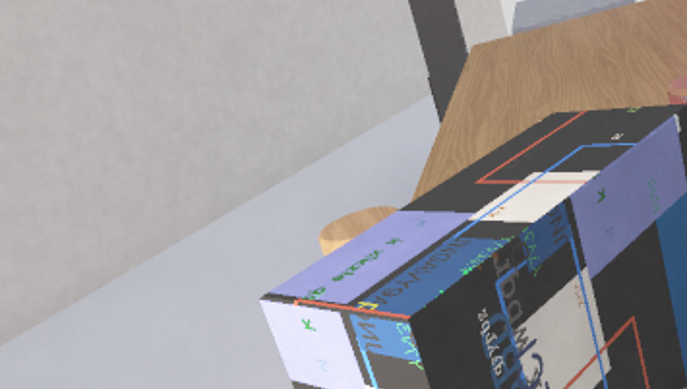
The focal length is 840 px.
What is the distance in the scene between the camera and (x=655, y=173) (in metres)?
0.27

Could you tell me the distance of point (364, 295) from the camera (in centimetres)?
21.8

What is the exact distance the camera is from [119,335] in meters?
2.73

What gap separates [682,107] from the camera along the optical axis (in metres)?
0.29
